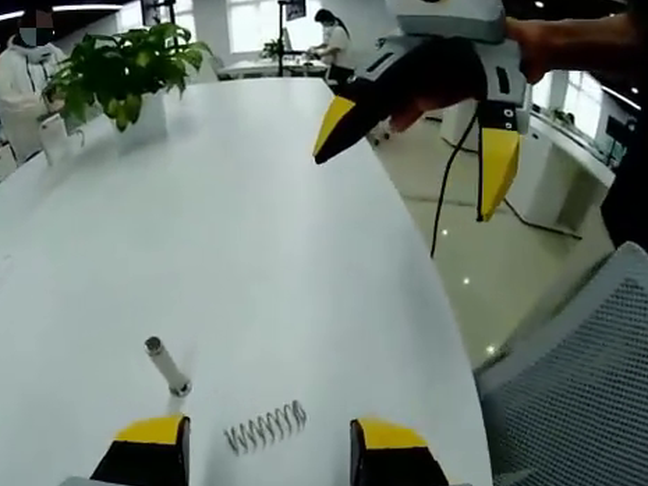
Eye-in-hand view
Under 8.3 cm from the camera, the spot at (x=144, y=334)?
no

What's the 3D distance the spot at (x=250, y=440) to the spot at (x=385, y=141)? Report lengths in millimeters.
It comes to 3303 mm.

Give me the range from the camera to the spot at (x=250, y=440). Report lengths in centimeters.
It's roughly 15.1 cm from the lens.

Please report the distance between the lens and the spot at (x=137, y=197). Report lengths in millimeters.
Depth: 385 mm.

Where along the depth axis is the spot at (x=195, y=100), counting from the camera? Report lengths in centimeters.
It's roughly 102.2 cm from the lens.

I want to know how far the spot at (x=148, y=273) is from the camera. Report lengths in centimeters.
About 25.9 cm from the camera.

